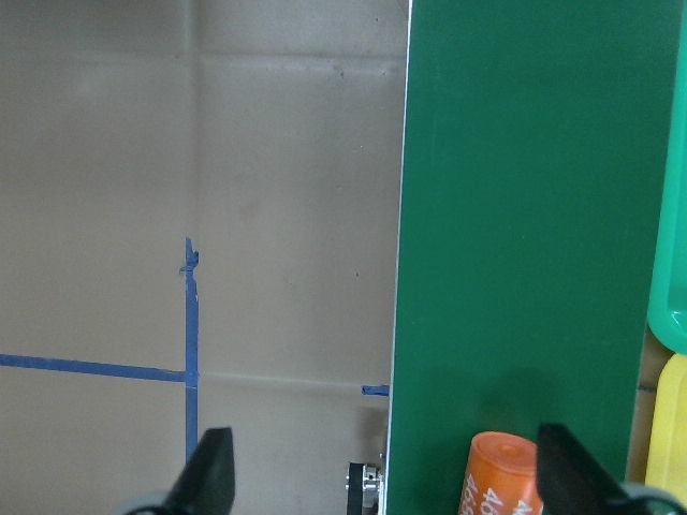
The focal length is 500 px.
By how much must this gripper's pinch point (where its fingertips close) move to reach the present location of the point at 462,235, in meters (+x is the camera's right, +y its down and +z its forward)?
(0.056, -0.071, 0.137)

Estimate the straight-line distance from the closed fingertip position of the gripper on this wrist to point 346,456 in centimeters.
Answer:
26.2

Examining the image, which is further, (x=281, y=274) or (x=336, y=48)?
(x=281, y=274)

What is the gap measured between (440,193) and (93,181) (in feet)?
0.89

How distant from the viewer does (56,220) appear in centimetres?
39.5

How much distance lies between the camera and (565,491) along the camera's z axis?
0.13 m

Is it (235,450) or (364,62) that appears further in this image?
(235,450)

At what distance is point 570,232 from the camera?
291 millimetres

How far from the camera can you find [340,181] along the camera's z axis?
371 millimetres

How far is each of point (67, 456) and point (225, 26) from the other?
378 mm

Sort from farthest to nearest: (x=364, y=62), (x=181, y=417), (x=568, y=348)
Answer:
1. (x=181, y=417)
2. (x=364, y=62)
3. (x=568, y=348)

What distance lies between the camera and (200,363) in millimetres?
401

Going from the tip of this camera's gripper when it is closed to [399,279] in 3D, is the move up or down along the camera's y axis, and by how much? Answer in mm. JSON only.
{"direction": "up", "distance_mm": 45}

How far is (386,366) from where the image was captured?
387 mm

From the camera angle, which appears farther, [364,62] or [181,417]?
[181,417]

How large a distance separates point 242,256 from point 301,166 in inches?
3.30

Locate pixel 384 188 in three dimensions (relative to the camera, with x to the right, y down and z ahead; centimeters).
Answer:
(2.6, -4.9, 36.9)

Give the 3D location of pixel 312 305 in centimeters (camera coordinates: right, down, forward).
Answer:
(-2.9, 4.0, 38.6)

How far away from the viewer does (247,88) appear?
0.37 metres

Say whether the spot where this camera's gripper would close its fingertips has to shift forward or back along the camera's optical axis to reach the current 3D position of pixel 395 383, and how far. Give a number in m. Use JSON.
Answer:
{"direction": "forward", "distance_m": 0.152}

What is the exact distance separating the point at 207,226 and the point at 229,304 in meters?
0.06

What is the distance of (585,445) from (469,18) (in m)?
0.27

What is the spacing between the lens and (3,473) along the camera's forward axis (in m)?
0.43

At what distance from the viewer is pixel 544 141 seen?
285 millimetres

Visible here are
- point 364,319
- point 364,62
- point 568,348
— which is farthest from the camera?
point 364,319

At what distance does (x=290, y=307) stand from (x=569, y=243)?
0.21 meters

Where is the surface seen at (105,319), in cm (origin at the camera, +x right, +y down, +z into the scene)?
(-19.9, 5.3, 40.3)
